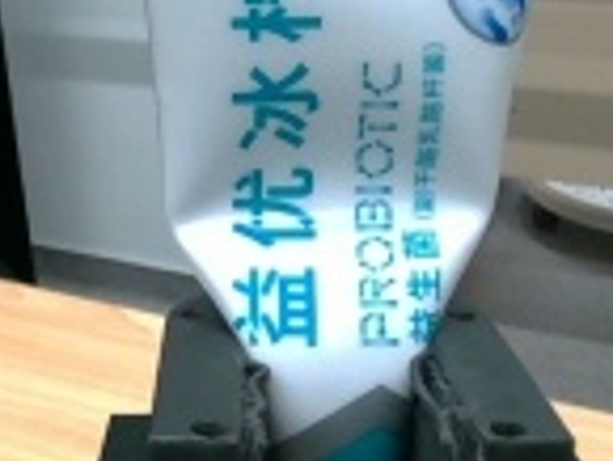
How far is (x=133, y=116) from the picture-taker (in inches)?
60.99

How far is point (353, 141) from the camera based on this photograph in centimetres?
8.7

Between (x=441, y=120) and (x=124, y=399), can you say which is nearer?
(x=441, y=120)

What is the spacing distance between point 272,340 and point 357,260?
0.011m

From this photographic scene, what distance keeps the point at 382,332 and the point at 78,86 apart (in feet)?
5.117

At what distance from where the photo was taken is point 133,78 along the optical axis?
4.990ft

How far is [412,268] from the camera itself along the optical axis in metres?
0.090

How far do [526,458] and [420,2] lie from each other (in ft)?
0.132

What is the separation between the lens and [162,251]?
162.7 centimetres

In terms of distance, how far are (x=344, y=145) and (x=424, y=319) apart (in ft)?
0.061

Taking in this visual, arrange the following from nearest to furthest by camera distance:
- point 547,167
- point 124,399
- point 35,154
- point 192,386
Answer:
point 192,386 → point 124,399 → point 547,167 → point 35,154

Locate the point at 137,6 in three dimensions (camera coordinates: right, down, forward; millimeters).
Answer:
(-270, -352, 1469)

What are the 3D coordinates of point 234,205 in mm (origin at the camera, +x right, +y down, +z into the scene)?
(-7, -2, 88)

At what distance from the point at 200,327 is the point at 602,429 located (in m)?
0.314

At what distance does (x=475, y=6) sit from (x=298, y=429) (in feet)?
0.140

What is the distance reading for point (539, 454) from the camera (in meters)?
0.075

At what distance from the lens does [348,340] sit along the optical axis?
8.9cm

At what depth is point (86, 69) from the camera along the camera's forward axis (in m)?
1.554

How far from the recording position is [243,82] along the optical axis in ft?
0.276

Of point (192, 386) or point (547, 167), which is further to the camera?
point (547, 167)

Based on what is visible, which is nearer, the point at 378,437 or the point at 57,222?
the point at 378,437

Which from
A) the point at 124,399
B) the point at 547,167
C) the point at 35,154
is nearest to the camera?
the point at 124,399

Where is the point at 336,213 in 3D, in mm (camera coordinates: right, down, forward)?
(3, -1, 89)
